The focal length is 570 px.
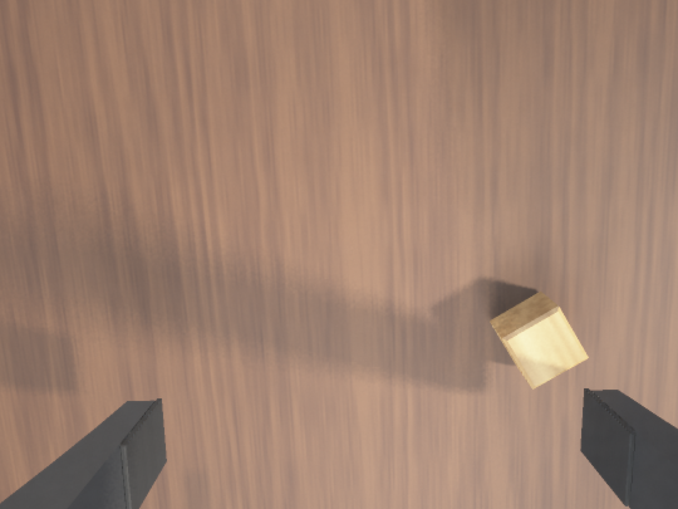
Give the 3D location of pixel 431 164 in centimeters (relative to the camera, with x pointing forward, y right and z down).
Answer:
(15.2, 2.5, -2.4)

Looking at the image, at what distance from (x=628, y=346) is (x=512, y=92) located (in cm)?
7.9

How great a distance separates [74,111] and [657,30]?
15.4 cm

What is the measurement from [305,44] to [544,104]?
0.07m

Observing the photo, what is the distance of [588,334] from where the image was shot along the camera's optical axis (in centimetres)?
15.9

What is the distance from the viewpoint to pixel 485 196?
0.15m

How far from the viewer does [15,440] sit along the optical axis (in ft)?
0.57

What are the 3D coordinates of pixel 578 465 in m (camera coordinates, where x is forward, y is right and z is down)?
(0.167, 0.072, 0.063)

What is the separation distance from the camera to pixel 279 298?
6.35 inches

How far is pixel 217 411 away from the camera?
169mm

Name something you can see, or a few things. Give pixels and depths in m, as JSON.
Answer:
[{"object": "cube", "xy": [539, 339], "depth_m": 0.143}]

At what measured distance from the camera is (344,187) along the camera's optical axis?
15.5cm

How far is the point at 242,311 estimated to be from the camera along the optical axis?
16.2 centimetres

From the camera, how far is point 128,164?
0.16 metres

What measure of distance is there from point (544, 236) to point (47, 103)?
0.456ft
